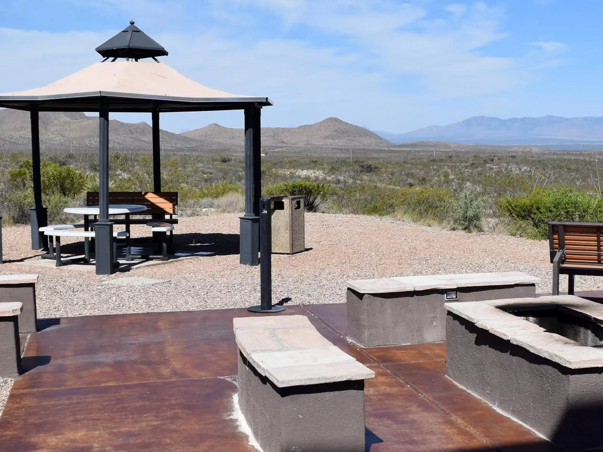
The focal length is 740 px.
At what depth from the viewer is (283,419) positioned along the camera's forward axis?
3644 millimetres

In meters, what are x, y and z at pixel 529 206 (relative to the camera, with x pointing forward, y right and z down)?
(16.11, 4.96, -0.42)

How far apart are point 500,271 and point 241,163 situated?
139ft

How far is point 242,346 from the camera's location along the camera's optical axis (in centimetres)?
428

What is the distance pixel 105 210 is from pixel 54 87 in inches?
97.0

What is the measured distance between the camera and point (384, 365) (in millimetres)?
5573

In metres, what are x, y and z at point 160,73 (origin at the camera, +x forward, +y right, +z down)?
(12.24, -2.35, -2.54)

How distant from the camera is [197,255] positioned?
1220cm

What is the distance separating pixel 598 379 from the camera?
3959 millimetres

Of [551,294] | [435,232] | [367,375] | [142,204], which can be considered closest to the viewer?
[367,375]

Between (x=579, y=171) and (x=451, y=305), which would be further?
(x=579, y=171)

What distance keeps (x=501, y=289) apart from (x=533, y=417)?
233cm

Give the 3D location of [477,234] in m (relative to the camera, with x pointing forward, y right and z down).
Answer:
(14.98, 3.56, 0.18)

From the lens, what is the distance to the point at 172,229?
460 inches

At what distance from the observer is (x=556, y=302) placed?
5.30 m

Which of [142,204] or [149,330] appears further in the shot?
[142,204]

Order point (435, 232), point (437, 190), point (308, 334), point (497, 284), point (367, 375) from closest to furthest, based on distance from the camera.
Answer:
point (367, 375), point (308, 334), point (497, 284), point (435, 232), point (437, 190)

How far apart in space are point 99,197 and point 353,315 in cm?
543

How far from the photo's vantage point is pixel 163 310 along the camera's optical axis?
25.6ft

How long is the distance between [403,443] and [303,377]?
2.91 ft

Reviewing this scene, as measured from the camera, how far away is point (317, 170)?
45.6 metres

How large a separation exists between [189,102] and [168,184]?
14.1 meters

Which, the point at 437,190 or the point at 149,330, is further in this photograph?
the point at 437,190
